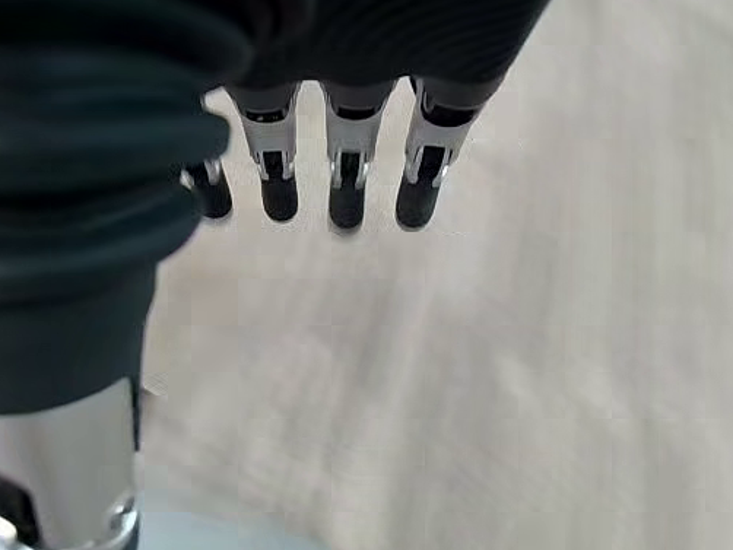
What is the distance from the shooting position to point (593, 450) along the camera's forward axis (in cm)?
64.0

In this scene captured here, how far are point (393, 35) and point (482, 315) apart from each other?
2.460 feet

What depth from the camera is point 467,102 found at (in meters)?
0.122

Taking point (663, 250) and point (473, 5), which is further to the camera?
point (663, 250)

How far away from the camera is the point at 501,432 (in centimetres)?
68.3

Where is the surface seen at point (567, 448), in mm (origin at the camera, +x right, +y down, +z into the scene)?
(275, 241, 649)

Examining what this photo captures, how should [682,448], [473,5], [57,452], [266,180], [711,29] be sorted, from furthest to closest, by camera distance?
1. [711,29]
2. [682,448]
3. [266,180]
4. [473,5]
5. [57,452]

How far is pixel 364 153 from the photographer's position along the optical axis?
17.7 centimetres

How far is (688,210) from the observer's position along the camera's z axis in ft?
2.641

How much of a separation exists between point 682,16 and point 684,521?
3.169ft

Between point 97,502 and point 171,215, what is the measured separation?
0.047 metres

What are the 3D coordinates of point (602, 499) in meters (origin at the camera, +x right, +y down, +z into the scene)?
(0.301, 0.290, 0.603)

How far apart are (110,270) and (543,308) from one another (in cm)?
79.3

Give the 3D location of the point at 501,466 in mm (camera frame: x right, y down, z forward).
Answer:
(192, 274, 657)

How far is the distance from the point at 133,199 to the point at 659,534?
71.6cm

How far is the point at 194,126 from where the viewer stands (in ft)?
0.202

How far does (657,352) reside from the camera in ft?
2.267

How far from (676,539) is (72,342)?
717mm

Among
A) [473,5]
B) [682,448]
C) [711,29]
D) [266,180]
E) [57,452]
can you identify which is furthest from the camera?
[711,29]

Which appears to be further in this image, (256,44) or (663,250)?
(663,250)

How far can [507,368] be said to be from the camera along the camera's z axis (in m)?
0.737

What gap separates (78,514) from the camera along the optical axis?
63mm

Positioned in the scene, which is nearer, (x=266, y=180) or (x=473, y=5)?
(x=473, y=5)
